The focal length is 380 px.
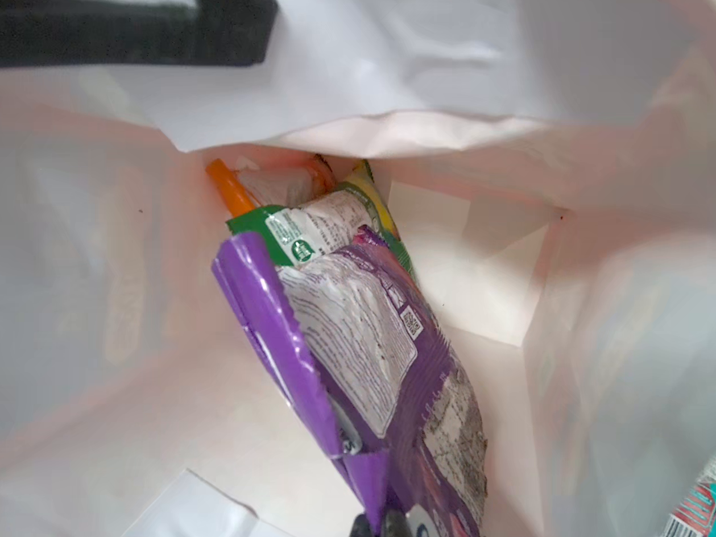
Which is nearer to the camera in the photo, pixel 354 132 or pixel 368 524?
pixel 368 524

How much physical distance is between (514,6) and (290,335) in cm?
7.5

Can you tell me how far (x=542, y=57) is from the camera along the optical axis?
80 millimetres

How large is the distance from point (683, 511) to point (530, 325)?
0.465 feet

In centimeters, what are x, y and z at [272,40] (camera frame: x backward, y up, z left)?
(-9.7, 4.9, 2.0)

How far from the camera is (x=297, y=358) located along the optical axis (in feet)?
0.280

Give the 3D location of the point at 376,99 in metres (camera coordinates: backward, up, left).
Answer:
(-0.103, 0.040, -0.005)

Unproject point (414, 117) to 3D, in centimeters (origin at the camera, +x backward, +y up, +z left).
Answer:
(-10.7, 3.8, -1.6)

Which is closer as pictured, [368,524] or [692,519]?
[368,524]

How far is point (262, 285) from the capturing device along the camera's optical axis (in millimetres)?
85

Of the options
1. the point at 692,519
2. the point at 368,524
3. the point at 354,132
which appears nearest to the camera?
the point at 368,524

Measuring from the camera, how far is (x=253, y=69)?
9.9cm

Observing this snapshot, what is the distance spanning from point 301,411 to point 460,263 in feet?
0.802

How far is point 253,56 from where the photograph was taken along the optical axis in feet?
0.304

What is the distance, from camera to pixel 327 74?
3.97 inches

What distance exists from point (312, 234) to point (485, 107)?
0.129 metres

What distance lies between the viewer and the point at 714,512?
0.201 metres

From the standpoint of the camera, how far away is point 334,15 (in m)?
0.092

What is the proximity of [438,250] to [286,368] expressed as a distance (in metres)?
0.242

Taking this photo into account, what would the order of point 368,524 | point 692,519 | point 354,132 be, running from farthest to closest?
point 692,519, point 354,132, point 368,524

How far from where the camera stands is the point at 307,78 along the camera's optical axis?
0.101 m

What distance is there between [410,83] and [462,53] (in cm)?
1.4
